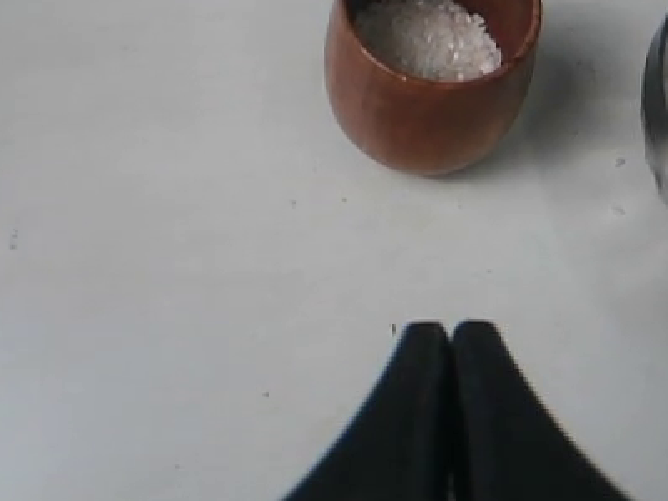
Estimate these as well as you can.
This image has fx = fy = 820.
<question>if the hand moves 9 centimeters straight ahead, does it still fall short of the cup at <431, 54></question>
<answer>Yes.</answer>
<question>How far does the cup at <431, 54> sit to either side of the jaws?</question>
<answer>Left 0.5 centimeters.</answer>
